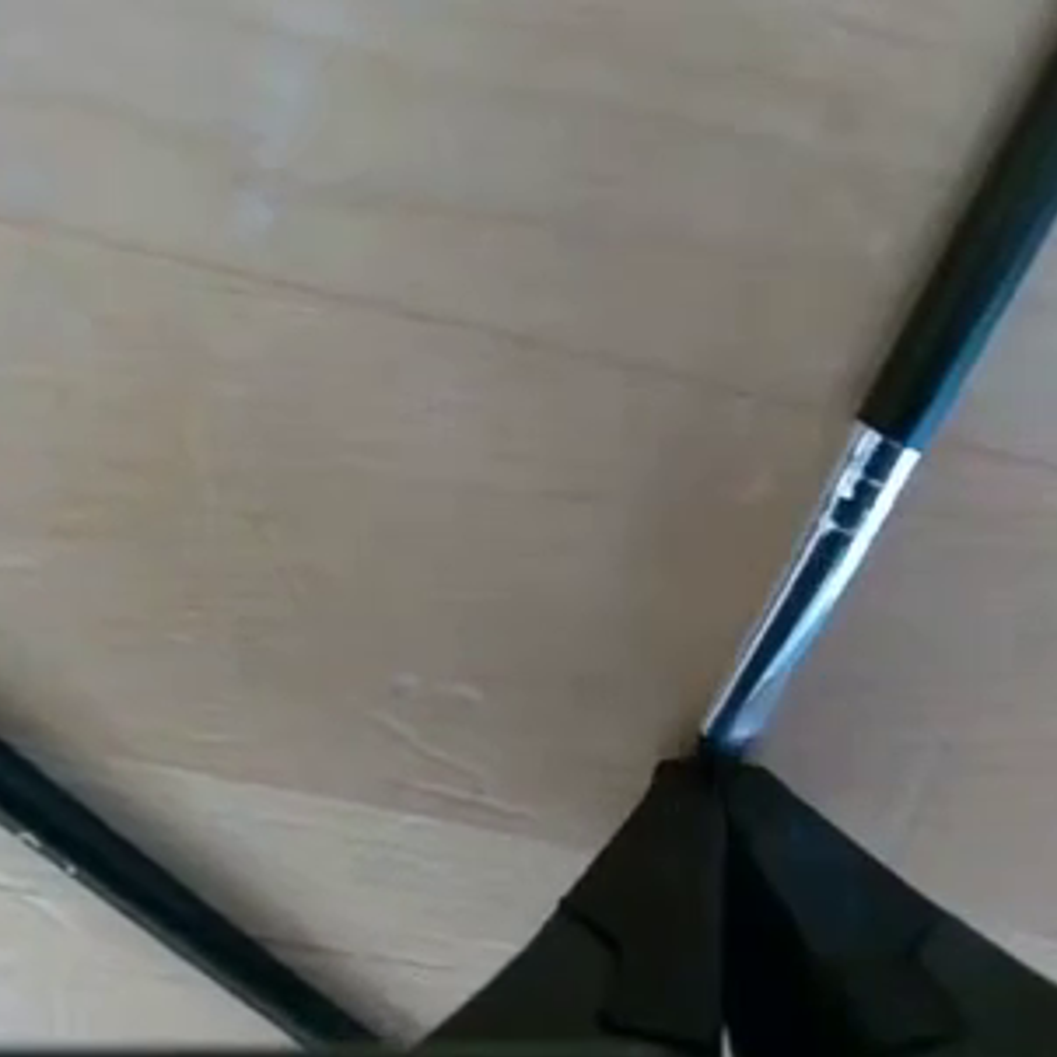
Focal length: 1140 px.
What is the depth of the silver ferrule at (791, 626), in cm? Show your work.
Actual size ≈ 3.1 cm
Edge pixels: (727, 751), (890, 437)
Size in the image = √((890 − 727)² + (751 − 437)²) = 354 px
Depth = focal length × actual size / size in the image = 1140 × 3.1 / 354 = 10.0 cm
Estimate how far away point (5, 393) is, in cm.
8.9
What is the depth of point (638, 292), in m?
0.087
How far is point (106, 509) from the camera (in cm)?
9.3
